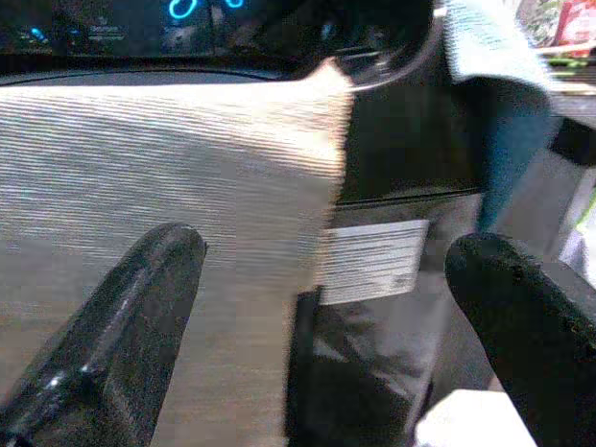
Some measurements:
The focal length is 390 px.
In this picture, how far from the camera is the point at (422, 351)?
Roughly 9.6 inches
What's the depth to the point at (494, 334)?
Roughly 3.4 inches
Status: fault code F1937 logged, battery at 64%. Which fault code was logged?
The logged fault code is F1937.
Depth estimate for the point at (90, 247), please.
Roughly 6.4 inches
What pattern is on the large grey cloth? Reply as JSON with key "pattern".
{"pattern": "fine horizontal ribs"}
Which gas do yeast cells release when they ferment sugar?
Yeast cells release carbon dioxide when they ferment sugar.
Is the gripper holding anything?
No, the gripper's fingers are apart with nothing held between them.
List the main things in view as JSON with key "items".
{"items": ["grey ribbed cloth", "blue cloth", "white label", "dark glossy machine", "black gripper fingers"]}
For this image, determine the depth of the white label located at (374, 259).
Roughly 7.6 inches
